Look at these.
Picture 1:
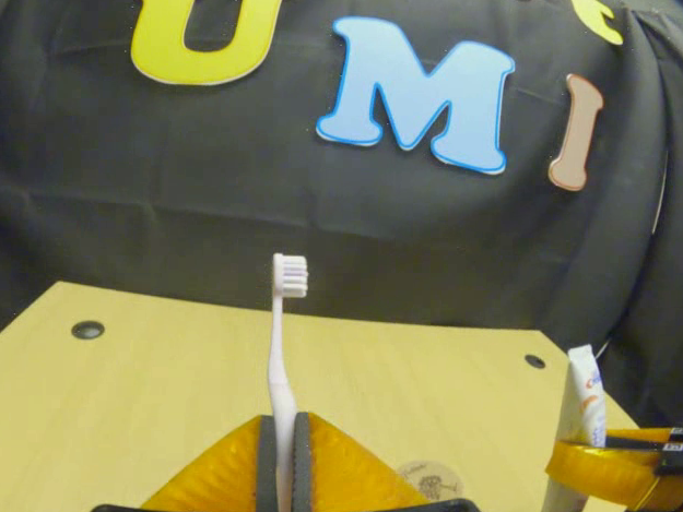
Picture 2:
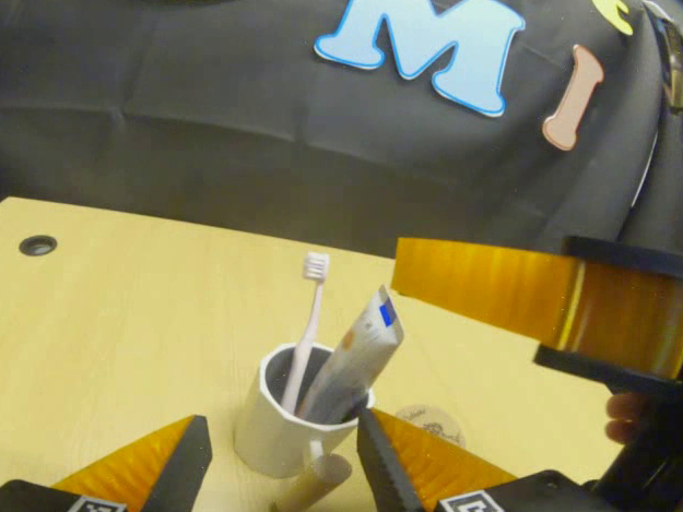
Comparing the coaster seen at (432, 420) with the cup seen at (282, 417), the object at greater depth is the coaster.
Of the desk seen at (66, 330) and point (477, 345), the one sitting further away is point (477, 345).
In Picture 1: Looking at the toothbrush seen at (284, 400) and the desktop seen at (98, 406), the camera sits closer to the toothbrush.
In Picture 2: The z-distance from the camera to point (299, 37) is 49.8 cm.
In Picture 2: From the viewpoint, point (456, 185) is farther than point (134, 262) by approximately 30.9 cm.
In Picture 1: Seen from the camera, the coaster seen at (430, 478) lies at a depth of 33.7 cm.
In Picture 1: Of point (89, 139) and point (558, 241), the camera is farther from point (558, 241).
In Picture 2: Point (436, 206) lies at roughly 73.5 cm from the camera.
